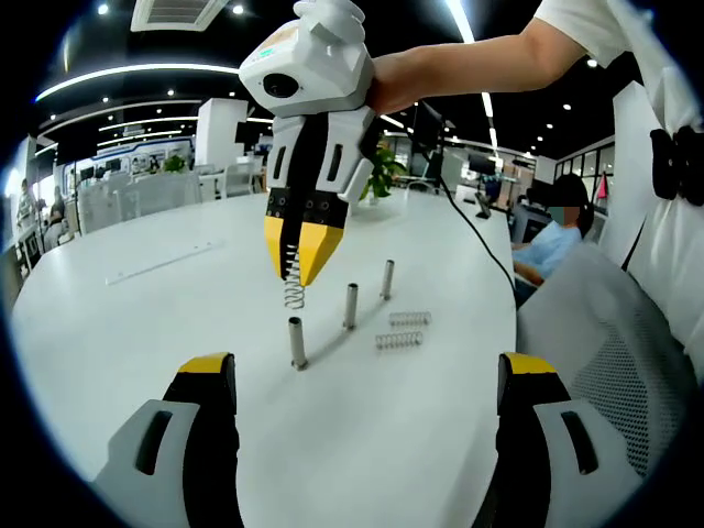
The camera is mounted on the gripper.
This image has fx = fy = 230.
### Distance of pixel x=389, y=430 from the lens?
15.2 centimeters

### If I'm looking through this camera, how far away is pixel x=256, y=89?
10.5 centimeters

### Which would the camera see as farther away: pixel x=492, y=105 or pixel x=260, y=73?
pixel x=492, y=105

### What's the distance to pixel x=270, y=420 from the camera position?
14.6 centimeters

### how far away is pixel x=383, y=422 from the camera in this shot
15.9 centimeters

